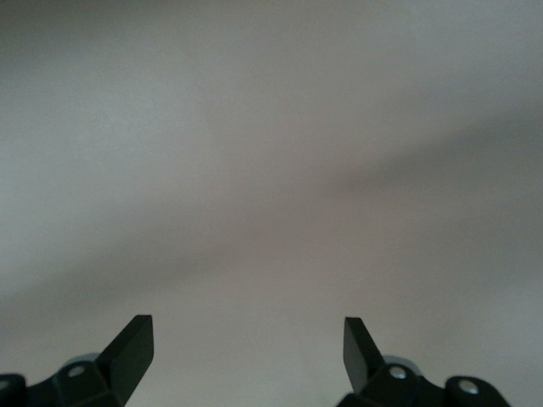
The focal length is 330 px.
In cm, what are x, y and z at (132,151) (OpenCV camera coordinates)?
(-20.7, -7.9, 48.0)

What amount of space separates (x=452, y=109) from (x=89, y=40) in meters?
0.49

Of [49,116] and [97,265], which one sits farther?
[97,265]

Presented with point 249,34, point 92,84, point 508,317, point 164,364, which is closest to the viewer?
point 249,34

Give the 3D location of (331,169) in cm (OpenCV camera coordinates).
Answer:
(8.2, -5.1, 47.1)

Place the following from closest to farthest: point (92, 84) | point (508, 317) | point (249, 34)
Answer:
point (249, 34), point (92, 84), point (508, 317)

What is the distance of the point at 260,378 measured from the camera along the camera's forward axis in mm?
602

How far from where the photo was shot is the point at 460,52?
0.41 meters

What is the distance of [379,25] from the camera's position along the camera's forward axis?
40.9 cm

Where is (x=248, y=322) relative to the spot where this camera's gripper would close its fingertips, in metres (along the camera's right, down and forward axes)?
(-0.033, 0.143, 0.400)

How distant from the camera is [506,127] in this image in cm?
43.7

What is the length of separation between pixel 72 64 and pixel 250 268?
38.8cm

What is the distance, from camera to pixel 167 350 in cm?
59.4

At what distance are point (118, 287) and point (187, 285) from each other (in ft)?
0.40

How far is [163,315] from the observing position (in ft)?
1.87

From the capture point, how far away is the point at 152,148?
1.564ft

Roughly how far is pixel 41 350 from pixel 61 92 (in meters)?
0.48

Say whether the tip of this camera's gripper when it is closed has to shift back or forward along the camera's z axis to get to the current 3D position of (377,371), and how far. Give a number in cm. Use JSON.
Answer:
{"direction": "back", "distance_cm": 5.5}

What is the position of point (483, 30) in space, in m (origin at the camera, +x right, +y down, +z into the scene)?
(0.260, -0.217, 0.403)

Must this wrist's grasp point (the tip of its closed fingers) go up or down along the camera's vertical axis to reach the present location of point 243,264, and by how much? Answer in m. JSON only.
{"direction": "down", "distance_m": 0.036}

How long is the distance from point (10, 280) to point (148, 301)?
0.24 meters

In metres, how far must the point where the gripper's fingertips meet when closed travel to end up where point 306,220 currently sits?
0.34

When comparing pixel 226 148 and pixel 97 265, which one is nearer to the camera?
pixel 226 148

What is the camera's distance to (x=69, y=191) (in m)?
0.51

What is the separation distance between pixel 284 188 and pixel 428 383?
15.34 inches

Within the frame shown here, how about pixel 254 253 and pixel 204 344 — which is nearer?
pixel 254 253

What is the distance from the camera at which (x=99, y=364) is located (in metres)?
0.11
